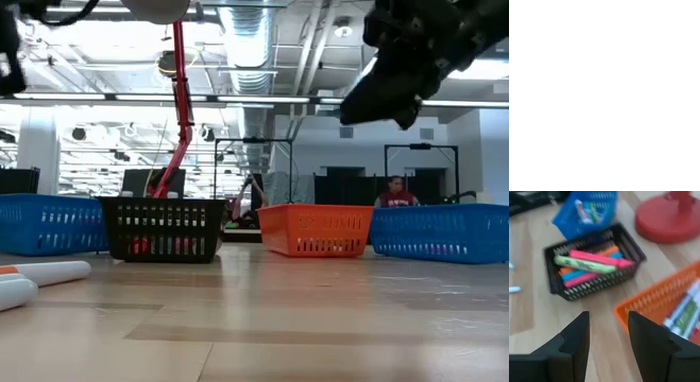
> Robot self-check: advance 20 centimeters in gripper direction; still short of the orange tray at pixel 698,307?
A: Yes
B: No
B
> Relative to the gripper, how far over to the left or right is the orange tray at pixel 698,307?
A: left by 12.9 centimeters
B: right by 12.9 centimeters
B
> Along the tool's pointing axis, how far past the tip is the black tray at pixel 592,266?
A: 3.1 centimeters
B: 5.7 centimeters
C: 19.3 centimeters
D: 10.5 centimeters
C
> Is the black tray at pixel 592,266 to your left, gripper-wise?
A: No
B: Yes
B
